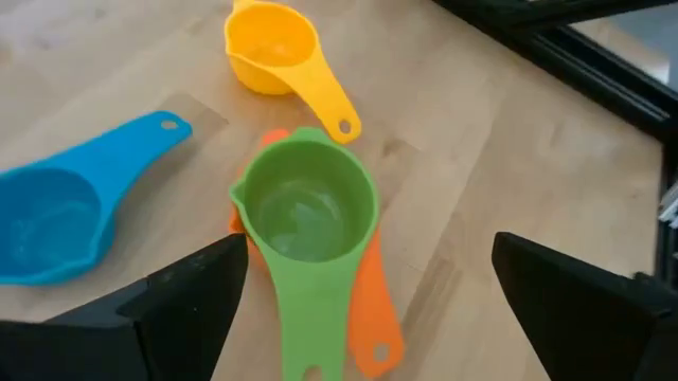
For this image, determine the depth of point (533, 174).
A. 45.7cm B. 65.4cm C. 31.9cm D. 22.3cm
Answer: C
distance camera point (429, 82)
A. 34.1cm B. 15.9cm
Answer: A
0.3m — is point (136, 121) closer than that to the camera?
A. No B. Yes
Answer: B
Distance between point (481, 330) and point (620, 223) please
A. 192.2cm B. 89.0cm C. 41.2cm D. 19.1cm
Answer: D
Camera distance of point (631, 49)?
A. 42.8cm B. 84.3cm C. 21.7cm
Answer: A
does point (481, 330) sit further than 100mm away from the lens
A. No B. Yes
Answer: B
